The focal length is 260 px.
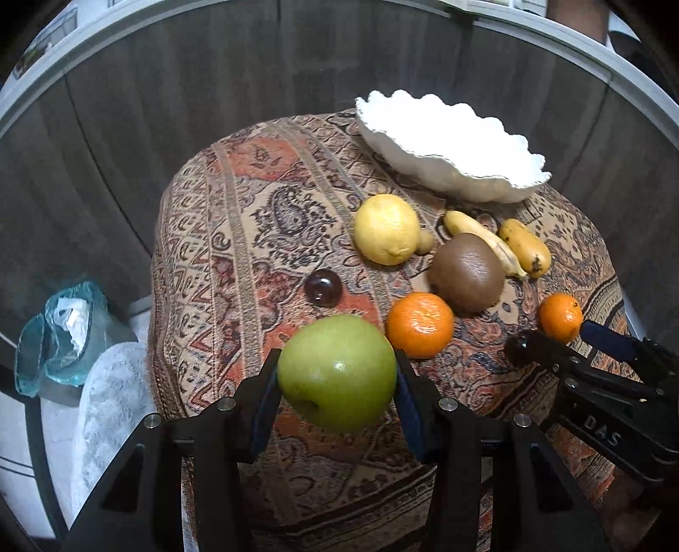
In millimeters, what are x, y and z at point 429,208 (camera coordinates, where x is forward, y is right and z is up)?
(268, 103, 88)

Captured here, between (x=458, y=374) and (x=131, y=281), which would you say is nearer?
(x=458, y=374)

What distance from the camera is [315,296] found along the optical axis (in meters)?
0.185

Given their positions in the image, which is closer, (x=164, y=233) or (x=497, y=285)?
(x=497, y=285)

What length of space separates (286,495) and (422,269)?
0.203 metres

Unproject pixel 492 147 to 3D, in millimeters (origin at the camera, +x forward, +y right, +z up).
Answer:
(331, 259, 233)

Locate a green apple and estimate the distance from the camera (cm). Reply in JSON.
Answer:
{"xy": [338, 378], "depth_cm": 8.6}

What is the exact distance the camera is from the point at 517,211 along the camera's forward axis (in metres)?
0.280

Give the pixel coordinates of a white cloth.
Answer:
(110,399)

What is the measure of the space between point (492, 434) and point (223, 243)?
240mm

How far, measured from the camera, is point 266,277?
0.678 ft

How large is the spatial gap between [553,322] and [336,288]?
0.627ft

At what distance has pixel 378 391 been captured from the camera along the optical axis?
8.9 cm

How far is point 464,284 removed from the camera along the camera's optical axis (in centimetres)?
17.1

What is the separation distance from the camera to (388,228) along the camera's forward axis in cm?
18.2

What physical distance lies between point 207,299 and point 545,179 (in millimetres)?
395

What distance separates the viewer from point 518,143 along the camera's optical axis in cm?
29.7

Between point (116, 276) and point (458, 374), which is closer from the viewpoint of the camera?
point (458, 374)

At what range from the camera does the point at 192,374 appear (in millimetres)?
153
